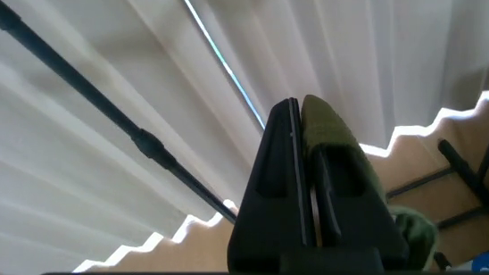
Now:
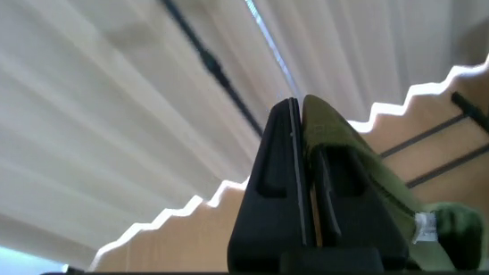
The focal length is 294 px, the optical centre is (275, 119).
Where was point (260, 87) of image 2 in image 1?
[228, 129]
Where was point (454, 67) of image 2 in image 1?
[443, 109]
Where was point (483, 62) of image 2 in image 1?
[473, 107]
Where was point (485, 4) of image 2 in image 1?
[484, 54]
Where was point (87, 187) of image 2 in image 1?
[25, 228]
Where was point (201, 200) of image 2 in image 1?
[162, 237]
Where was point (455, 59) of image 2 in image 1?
[445, 103]
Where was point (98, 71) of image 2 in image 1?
[27, 113]
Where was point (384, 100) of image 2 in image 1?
[367, 142]
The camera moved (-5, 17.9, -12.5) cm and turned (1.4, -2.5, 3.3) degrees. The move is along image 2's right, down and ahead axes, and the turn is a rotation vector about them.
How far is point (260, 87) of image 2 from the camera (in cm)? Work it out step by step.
In image 1: (228, 129)
Lens distortion: small
Corrected for the turn = (228, 129) rotated by (-1.4, 2.5, -3.3) degrees = (242, 138)
Disparity in y = 138 - 87 = 51 px
Pixels from centre = 138 - 119 = 19 px
Depth = (focal length · move down - pixels from centre · move ahead) / disparity = (294 · 17.9 - 19 · (-12.5)) / 51 = (5262.6 - (-237.5)) / 51 = 5500.1 / 51 = 107.8 cm
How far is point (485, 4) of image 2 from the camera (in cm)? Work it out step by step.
In image 1: (484, 54)
Lens distortion: small
Corrected for the turn = (484, 54) rotated by (-1.4, 2.5, -3.3) degrees = (499, 47)
Disparity in y = 47 - 4 = 43 px
Pixels from centre = 47 - 119 = -72 px
Depth = (focal length · move down - pixels from centre · move ahead) / disparity = (294 · 17.9 - (-72) · (-12.5)) / 43 = (5262.6 - 900) / 43 = 4362.6 / 43 = 101.5 cm
